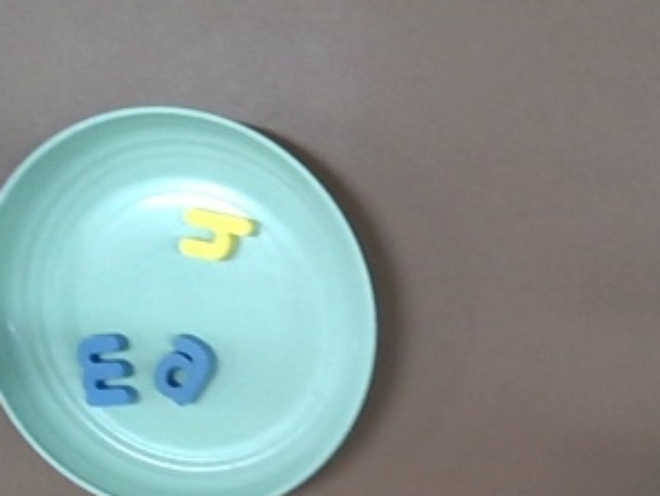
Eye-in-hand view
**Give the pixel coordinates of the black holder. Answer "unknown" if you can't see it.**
unknown

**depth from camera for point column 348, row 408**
Along the camera's viewing axis, point column 348, row 408 is 0.409 m out.

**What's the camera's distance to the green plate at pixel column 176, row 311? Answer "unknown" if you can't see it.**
The green plate at pixel column 176, row 311 lies at roughly 0.445 m from the camera.

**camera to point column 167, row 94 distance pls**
From the lens, point column 167, row 94 is about 0.440 m away.

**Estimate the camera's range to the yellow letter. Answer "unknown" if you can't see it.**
From where the picture was taken, the yellow letter is about 0.429 m away.

